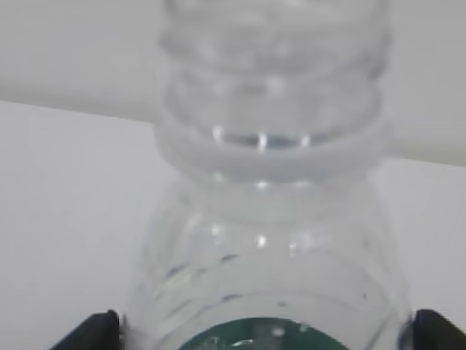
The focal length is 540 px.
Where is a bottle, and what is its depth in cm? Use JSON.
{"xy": [240, 303], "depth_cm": 28.1}
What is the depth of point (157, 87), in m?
0.439
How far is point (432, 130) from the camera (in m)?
0.406
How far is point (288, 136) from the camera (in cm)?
41.9
